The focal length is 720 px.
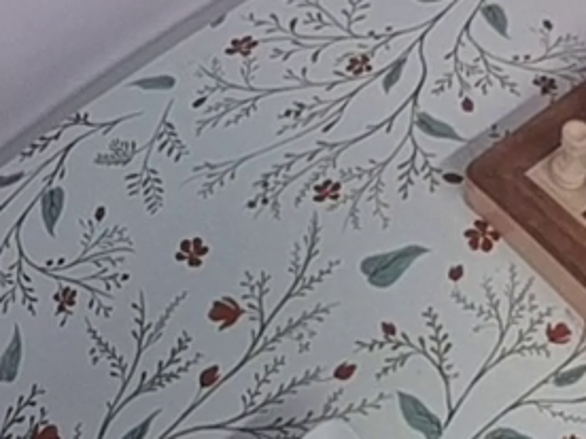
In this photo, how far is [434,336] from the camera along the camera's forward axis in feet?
1.026

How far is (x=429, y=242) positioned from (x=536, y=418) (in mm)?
98

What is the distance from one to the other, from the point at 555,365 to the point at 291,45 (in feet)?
0.797

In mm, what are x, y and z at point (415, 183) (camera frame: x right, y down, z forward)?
(61, -18, 359)

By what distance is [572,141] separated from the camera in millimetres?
292

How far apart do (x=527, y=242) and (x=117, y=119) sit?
0.245 metres

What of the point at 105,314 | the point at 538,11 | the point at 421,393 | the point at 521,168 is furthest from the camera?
the point at 538,11

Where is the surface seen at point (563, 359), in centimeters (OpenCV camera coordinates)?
(11.8, 5.9, 29.6)

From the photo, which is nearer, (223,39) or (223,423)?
(223,423)

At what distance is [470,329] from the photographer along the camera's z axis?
311 mm

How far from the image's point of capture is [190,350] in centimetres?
32.9

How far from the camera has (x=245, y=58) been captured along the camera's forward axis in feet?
1.409

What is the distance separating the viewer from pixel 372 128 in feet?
1.257

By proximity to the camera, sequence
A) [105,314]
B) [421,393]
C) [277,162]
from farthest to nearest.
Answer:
[277,162] > [105,314] > [421,393]

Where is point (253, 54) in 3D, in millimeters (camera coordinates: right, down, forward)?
(-24, -100, 431)

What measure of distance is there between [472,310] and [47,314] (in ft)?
0.689

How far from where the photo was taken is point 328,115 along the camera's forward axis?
0.393m

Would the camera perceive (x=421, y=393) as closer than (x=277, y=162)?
Yes

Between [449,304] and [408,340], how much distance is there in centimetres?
2.5

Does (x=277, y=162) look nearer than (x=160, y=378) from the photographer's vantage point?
No

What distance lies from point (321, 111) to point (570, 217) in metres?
0.151

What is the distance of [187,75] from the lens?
0.431 metres

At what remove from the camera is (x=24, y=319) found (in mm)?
356
